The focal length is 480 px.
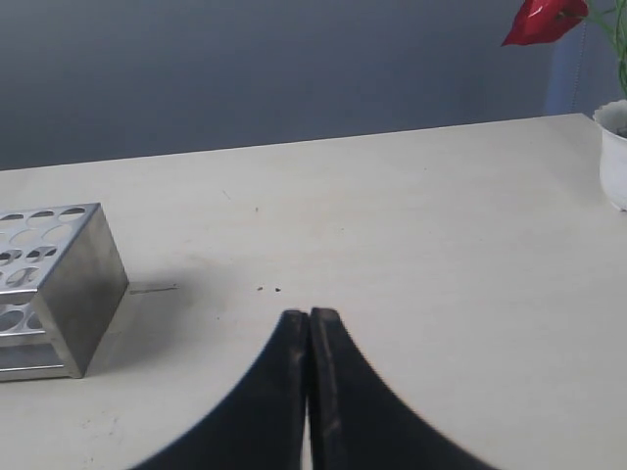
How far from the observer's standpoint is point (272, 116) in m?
0.949

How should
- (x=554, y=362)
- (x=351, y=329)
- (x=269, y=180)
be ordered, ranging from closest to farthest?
(x=554, y=362) → (x=351, y=329) → (x=269, y=180)

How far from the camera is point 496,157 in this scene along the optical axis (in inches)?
22.91

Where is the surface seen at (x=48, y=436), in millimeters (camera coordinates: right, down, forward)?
(-169, 143, 313)

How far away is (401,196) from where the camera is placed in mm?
525

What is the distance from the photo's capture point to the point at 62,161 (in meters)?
1.034

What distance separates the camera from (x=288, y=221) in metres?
0.502

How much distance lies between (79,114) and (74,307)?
734 mm

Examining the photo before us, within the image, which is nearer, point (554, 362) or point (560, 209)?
point (554, 362)

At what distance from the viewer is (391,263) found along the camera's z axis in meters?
0.428

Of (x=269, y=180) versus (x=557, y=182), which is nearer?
(x=557, y=182)

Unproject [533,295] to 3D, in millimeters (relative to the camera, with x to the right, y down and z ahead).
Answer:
(173, 63, 380)

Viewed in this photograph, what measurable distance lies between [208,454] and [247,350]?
307 millimetres

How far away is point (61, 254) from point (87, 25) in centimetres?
68.0

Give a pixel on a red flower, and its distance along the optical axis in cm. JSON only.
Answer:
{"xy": [541, 20], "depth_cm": 62.3}

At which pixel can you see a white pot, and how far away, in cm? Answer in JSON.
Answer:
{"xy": [616, 158], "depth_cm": 44.9}

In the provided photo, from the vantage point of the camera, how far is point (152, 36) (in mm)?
873

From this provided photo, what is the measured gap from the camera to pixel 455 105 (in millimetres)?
927

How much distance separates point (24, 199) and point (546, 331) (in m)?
0.583
